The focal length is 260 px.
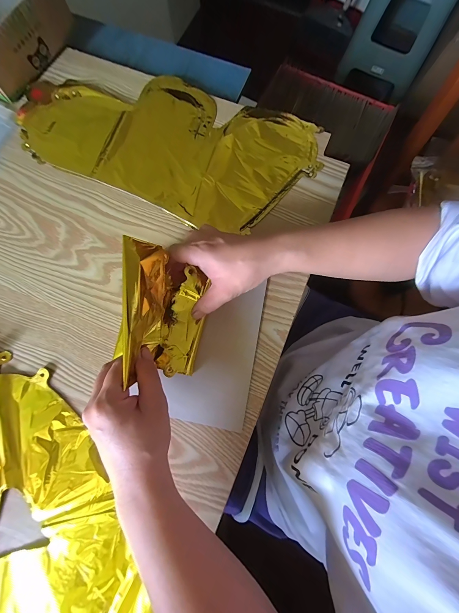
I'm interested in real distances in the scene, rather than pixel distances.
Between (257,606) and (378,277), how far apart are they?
345 millimetres

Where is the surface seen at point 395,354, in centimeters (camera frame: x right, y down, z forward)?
(14.6, 4.2, 22.5)

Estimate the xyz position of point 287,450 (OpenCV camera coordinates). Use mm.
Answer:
(73, 180, 320)

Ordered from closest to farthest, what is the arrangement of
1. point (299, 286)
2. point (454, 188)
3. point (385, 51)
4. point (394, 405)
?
point (394, 405) → point (299, 286) → point (454, 188) → point (385, 51)

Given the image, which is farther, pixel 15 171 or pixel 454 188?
pixel 454 188

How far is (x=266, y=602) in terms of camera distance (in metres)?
0.226

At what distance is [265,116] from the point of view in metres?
0.409

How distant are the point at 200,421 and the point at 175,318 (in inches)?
5.04

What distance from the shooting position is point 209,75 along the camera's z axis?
18.48 inches

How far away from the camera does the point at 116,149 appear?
0.383m

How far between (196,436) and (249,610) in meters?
0.145

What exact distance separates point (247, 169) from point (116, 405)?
1.146ft

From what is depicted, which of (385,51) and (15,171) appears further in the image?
(385,51)

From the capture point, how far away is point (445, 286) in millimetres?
258

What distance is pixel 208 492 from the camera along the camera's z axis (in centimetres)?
29.2

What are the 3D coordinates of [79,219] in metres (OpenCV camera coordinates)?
(-0.216, -0.125, 0.369)

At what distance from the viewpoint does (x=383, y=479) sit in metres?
0.175

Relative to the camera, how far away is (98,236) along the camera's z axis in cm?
36.3

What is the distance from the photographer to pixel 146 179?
373 millimetres

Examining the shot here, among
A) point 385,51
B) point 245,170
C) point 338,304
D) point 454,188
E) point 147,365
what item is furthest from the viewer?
point 385,51

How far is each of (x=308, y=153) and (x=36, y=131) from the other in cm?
41.4

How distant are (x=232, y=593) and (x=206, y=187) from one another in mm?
437

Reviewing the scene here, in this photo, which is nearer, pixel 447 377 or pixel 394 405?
pixel 447 377
